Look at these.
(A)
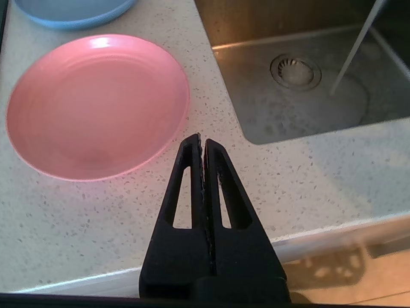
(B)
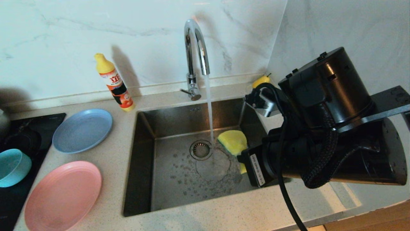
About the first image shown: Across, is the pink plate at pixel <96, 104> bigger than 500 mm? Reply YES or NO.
NO.
